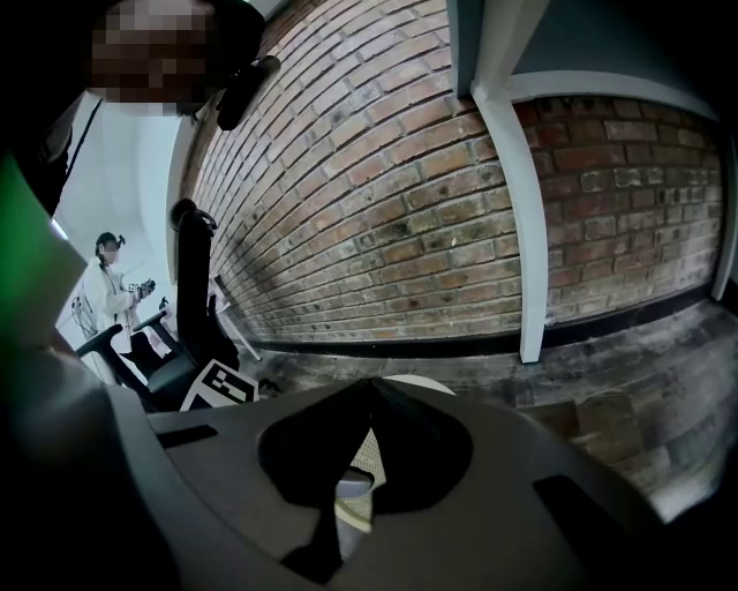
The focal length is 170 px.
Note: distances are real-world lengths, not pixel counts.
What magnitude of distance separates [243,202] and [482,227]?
890 mm

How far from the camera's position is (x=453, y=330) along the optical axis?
550 mm

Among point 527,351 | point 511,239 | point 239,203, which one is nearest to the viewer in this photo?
point 511,239

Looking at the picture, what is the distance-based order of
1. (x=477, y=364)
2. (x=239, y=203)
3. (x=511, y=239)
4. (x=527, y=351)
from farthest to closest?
(x=239, y=203), (x=477, y=364), (x=527, y=351), (x=511, y=239)

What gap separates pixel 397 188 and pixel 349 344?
670mm

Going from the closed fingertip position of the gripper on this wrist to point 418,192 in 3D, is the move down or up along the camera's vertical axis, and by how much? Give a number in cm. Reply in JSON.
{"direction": "up", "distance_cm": 29.8}

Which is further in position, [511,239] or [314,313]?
[314,313]

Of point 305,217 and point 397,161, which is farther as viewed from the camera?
point 305,217

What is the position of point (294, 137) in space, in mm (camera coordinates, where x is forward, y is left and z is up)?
(396, 234, 471)

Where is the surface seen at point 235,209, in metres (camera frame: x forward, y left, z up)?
(0.646, 0.637, 0.395)

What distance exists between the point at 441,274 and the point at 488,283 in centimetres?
13.4

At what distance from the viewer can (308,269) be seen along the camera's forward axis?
658 millimetres

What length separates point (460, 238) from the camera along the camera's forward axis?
396 millimetres

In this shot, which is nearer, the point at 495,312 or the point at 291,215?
the point at 495,312

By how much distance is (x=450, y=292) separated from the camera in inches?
19.06

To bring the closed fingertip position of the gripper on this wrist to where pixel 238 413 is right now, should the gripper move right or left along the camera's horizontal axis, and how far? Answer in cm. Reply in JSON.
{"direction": "left", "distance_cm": 4.3}

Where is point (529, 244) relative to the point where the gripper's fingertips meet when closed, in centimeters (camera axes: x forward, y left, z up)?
(17.8, -33.9, 15.8)

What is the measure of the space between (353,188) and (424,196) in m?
0.192

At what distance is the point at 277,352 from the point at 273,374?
0.241 m

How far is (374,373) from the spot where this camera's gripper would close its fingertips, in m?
0.663

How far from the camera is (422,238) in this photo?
43.6 cm

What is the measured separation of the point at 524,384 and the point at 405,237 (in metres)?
0.564

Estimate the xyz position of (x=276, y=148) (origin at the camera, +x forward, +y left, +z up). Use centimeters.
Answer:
(43.1, 31.5, 47.9)

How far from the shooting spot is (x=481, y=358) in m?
0.532

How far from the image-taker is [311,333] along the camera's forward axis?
91.0 cm

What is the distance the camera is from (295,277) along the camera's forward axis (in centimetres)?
71.5

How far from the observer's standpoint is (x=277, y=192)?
1.708 feet
